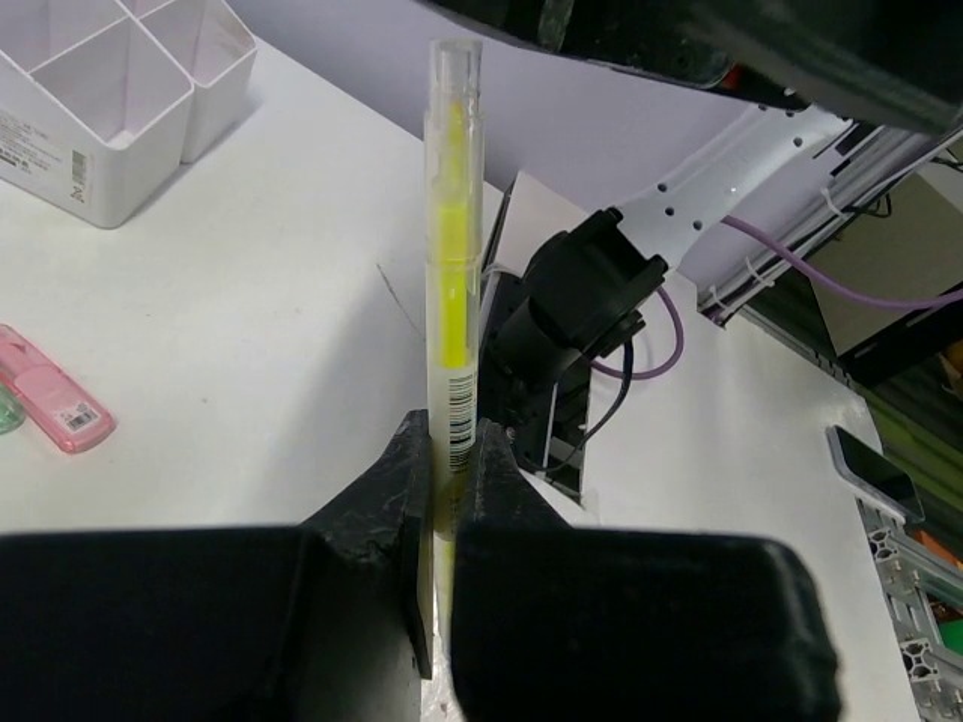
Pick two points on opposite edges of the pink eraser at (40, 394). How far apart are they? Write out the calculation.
True size ≈ 2.7 cm
Opposite edges: (25, 412), (63, 370)
Size in the image = √((63 - 25)² + (412 - 370)²) = 57 px
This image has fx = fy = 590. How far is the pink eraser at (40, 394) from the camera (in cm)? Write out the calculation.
Depth = focal length × true size / size in the image = 590 × 2.7 / 57 = 27.9 cm
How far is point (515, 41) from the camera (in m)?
0.126
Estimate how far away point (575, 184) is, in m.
0.692
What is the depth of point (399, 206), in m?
0.550
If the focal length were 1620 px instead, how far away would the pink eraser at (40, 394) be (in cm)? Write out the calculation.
Depth = focal length × true size / size in the image = 1620 × 2.7 / 57 = 76.7 cm
